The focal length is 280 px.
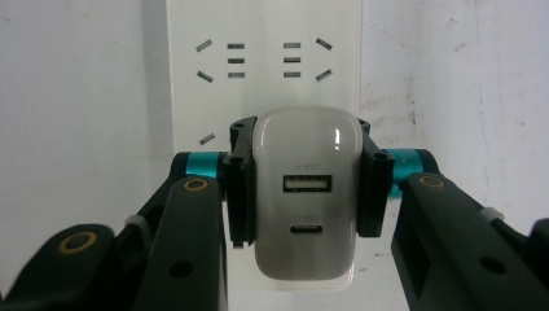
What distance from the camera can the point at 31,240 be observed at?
0.560 feet

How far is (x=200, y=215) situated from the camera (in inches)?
2.56

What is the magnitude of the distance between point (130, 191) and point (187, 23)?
10.1 centimetres

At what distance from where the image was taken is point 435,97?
155mm

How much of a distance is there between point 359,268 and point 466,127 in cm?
10.2

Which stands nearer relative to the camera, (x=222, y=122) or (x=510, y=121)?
(x=222, y=122)

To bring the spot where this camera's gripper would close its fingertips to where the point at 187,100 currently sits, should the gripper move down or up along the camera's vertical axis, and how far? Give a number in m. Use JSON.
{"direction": "up", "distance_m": 0.032}

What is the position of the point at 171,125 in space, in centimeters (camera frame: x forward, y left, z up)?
(16.0, 5.8, 1.7)

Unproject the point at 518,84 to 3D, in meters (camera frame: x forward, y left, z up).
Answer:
(0.153, -0.134, 0.039)

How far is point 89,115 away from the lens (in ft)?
0.526

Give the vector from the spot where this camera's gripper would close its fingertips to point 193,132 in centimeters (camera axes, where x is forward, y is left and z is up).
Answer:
(1.9, 4.6, 1.7)

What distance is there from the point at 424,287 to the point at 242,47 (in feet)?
0.364

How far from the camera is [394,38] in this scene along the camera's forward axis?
15.1cm

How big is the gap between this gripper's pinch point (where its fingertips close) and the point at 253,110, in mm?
37

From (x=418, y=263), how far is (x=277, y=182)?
4.5 centimetres

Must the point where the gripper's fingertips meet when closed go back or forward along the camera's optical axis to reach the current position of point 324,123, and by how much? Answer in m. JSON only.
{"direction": "back", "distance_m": 0.023}

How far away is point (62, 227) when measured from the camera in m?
0.169

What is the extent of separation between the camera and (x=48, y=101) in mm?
160

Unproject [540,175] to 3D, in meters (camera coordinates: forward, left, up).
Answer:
(0.159, -0.152, -0.012)

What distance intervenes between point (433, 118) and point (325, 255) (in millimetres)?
108

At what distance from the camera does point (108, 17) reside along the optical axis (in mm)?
153

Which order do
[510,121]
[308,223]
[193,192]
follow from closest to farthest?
1. [193,192]
2. [308,223]
3. [510,121]

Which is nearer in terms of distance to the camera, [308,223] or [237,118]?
[308,223]

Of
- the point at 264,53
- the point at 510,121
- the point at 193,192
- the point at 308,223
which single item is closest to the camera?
the point at 193,192

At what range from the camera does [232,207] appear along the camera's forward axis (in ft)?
0.291

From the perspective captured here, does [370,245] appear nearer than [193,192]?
No

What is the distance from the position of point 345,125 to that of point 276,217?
0.124ft
